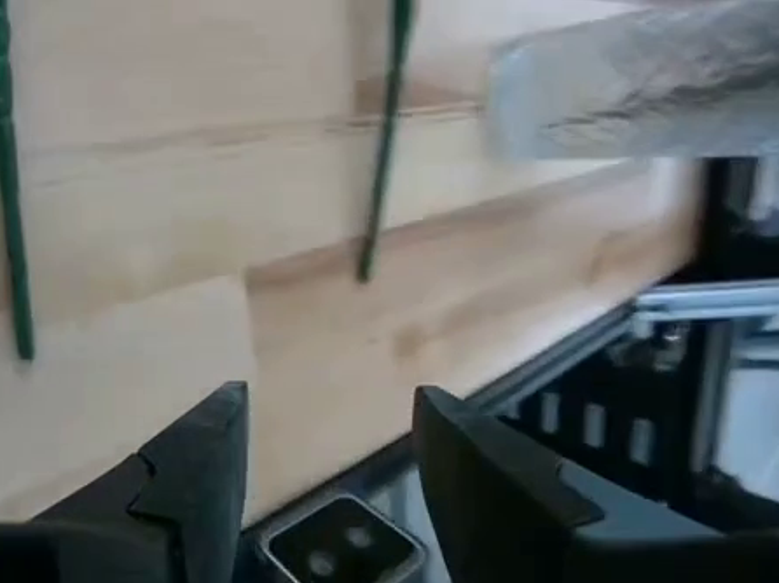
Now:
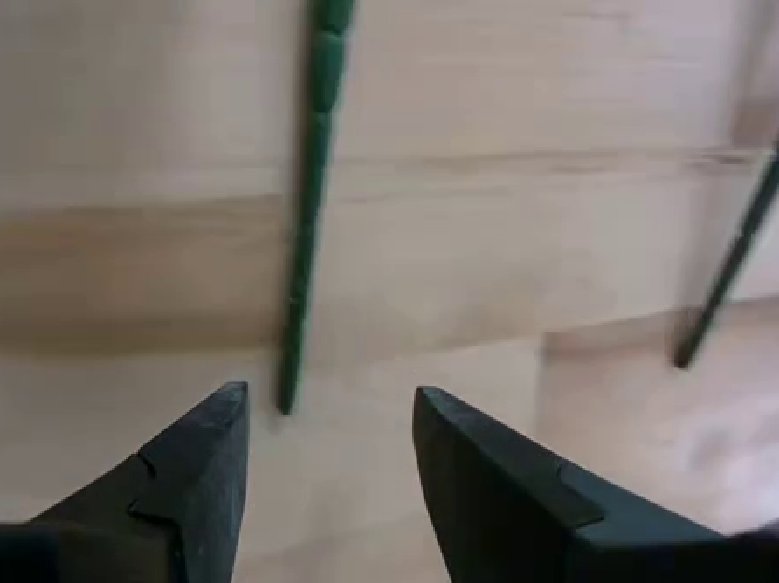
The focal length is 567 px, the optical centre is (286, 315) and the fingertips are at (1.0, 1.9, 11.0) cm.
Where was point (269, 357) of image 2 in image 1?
[1, 317]
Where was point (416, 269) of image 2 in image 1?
[118, 231]
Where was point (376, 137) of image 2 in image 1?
[61, 128]
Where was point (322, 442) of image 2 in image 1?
[68, 380]
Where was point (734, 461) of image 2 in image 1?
[430, 345]
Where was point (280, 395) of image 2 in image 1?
[20, 346]
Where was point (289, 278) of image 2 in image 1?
[6, 251]
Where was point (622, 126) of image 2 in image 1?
[264, 105]
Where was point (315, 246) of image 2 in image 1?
[22, 224]
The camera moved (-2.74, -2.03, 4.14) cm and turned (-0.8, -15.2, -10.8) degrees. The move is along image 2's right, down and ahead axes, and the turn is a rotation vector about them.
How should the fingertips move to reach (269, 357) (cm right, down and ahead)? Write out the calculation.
Same point in image 1: (1, 317)
Lens distortion: small
With the camera's turn undone = (1, 317) rotated by (0.8, 15.2, 10.8) degrees = (175, 274)
Parallax in x = 175 - 269 = -94 px
Pixels from centre = 175 - 286 = -111 px
Depth = (focal length * move right - pixels from centre * move ahead) / parallax = (567 * (-2.74) - (-111) * 4.14) / (-94) = (-1553.58 - (-459.54)) / (-94) = -1094.04 / (-94) = 11.6 cm
Right of the camera = (x - centre x) * depth / focal length = (269 - 286) * 11.6 / 567 = -0.3 cm
Down from the camera = (y - centre y) * depth / focal length = (357 - 315) * 11.6 / 567 = 0.9 cm
From the fingertips = (right, down, depth) - fingertips = (-0.3, 0.9, 11.6) - (1.0, 1.9, 11.0) = (-1.3, -1.0, 0.6) cm
Would the fingertips close on that exact spot? maybe
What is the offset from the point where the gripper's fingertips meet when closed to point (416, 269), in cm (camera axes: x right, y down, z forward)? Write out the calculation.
Same point in image 1: (118, 231)
Lens distortion: small
With the camera's turn undone = (118, 231) rotated by (0.8, 15.2, 10.8) degrees = (291, 211)
Parallax in x = 291 - 416 = -125 px
Pixels from centre = 291 - 286 = 5 px
Depth = (focal length * move right - pixels from centre * move ahead) / parallax = (567 * (-2.74) - 5 * 4.14) / (-125) = (-1553.58 - 20.7) / (-125) = -1574.28 / (-125) = 12.6 cm
Right of the camera = (x - centre x) * depth / focal length = (416 - 286) * 12.6 / 567 = 2.9 cm
Down from the camera = (y - centre y) * depth / focal length = (269 - 315) * 12.6 / 567 = -1.0 cm
From the fingertips = (right, down, depth) - fingertips = (2.9, -1.0, 12.6) - (1.0, 1.9, 11.0) = (1.9, -2.9, 1.6) cm
Would the fingertips close on that exact spot? no
